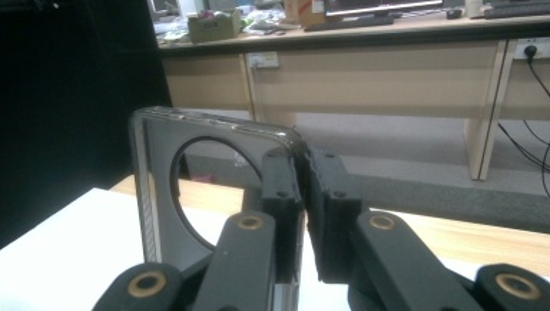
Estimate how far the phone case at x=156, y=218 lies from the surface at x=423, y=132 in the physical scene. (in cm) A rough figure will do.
Estimated: 219 cm.

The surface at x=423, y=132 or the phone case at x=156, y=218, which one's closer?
Looks like the phone case at x=156, y=218.

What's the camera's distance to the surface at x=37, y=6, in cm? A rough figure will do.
That's 114 cm.

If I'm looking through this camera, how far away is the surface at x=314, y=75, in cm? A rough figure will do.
Roughly 162 cm from the viewpoint.

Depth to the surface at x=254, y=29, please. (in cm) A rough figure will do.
179 cm, roughly.

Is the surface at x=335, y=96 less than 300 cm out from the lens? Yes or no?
Yes.

